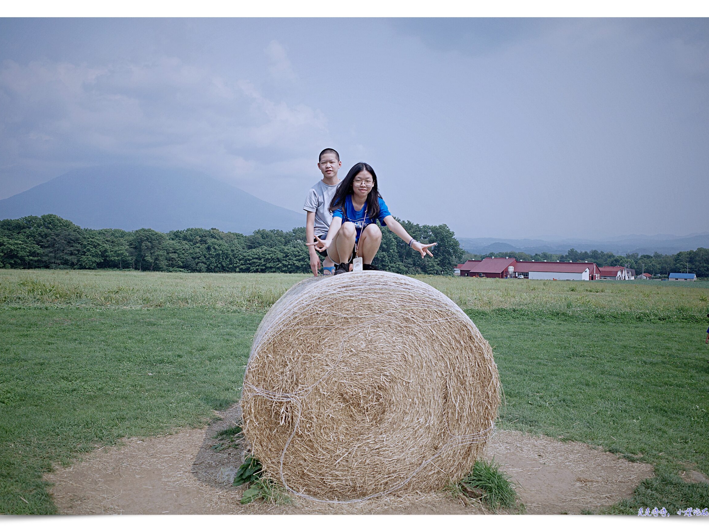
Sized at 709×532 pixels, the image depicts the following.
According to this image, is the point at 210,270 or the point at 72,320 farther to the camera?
the point at 210,270

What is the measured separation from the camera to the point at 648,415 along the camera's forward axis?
5585 millimetres

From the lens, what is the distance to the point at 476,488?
3.75 metres

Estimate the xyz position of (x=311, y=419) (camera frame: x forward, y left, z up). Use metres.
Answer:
(3.60, 0.31, -1.09)

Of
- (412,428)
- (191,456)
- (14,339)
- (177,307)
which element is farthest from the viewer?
(177,307)

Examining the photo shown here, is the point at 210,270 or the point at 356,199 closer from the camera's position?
the point at 356,199

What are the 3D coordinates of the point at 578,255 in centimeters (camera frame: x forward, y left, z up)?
(1371, -607, 29)

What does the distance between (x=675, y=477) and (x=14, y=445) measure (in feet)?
18.4

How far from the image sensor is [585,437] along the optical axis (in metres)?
4.92

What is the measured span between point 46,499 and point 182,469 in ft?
3.13

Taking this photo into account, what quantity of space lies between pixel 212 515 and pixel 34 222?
29.6 ft

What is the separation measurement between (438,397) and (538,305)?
10.1 metres

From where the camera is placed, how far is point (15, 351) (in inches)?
304

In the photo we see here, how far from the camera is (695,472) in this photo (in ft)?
13.8

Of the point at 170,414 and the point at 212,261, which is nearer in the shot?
the point at 170,414

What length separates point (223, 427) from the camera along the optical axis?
526 cm

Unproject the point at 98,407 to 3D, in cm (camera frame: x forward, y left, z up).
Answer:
(563, 285, -158)

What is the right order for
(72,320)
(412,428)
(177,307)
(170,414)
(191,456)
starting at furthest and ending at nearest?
(177,307) > (72,320) > (170,414) > (191,456) > (412,428)

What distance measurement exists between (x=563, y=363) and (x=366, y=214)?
5.13 metres

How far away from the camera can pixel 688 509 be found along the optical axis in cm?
379

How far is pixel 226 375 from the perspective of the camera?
726 centimetres

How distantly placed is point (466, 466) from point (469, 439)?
223 mm

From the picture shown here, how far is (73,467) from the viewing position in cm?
414
